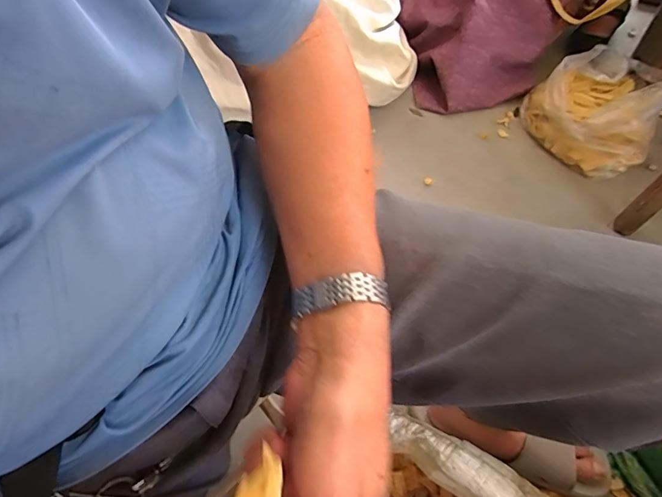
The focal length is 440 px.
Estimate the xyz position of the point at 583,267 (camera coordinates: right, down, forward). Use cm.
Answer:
(15.6, 1.2, 27.7)

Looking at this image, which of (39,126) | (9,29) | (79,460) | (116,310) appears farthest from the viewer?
(79,460)

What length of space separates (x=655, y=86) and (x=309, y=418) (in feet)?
3.343

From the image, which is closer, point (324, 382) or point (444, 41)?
point (324, 382)

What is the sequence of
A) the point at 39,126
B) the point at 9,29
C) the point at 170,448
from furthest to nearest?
the point at 170,448, the point at 39,126, the point at 9,29

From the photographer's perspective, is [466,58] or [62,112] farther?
[466,58]

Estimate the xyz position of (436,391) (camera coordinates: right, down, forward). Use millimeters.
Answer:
(79, 108, 337)

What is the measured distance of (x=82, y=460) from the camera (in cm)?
24.5

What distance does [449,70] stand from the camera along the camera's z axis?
96.7cm

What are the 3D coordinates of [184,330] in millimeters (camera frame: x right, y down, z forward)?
(-87, 48, 262)

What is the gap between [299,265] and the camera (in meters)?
0.277

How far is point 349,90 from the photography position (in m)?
0.294

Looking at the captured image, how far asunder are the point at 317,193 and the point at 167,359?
0.131 m

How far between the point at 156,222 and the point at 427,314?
185 millimetres

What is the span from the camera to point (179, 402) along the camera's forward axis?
0.262 m

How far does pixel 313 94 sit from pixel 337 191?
0.065 m

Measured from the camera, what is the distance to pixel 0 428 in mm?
199

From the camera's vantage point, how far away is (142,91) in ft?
0.660

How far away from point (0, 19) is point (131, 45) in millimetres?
62

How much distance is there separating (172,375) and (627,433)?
287mm

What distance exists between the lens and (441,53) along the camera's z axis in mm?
1000

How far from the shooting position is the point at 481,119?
100.9 centimetres
